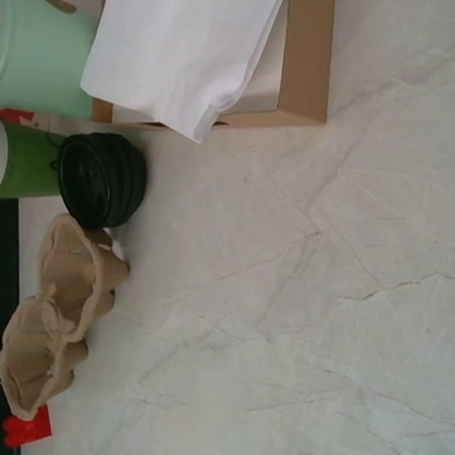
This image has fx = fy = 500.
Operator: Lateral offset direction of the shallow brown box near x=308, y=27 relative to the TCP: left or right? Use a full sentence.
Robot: With respect to the fingers, the shallow brown box near x=308, y=27 is located on the right.
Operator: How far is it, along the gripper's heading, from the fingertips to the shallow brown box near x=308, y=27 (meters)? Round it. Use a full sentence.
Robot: Only counting the approach direction, the shallow brown box near x=308, y=27 is forward of the fingertip plane by 0.26 m.
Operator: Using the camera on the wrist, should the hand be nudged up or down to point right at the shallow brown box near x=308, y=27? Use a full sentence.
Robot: Aiming the end effector at the shallow brown box near x=308, y=27 requires, in the camera image, a move up.
